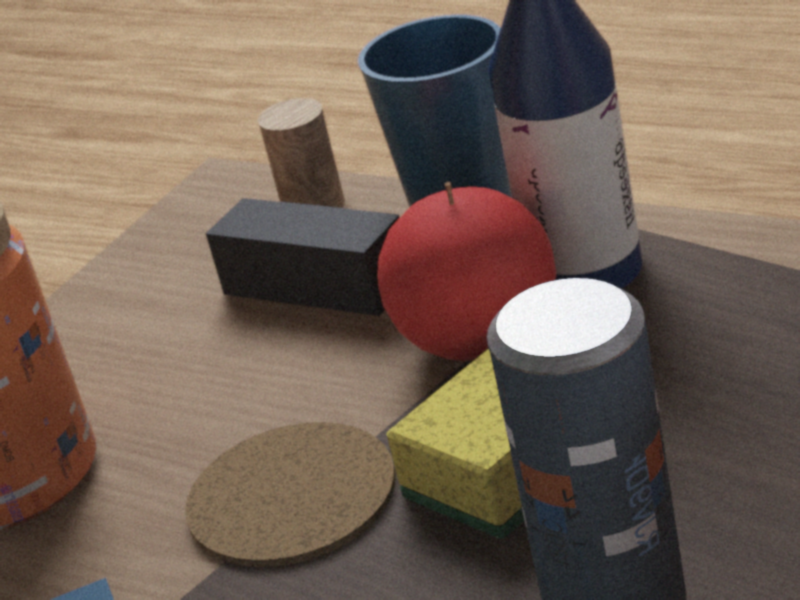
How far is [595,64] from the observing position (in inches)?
31.18

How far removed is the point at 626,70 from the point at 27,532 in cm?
187.1

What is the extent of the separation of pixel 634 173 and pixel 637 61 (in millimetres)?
326

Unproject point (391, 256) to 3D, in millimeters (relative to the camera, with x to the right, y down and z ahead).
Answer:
(-4, -19, 796)

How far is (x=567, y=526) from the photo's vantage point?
2.010 feet

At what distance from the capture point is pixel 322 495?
2.473 ft

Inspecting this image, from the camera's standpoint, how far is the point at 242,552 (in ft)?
2.40

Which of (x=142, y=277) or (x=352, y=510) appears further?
(x=142, y=277)

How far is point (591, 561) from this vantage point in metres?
0.62

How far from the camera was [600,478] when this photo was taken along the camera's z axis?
59.9 centimetres

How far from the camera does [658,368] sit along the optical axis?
0.79 m

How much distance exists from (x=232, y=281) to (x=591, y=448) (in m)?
0.36

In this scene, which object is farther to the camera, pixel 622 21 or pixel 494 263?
pixel 622 21

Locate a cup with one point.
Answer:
(440, 107)

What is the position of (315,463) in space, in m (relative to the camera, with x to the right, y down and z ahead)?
(-0.037, 0.071, 0.774)

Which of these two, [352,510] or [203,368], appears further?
[203,368]

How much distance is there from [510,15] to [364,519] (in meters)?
0.23

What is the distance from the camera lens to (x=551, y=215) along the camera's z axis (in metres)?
0.82

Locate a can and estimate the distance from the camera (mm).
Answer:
[587,442], 590 mm
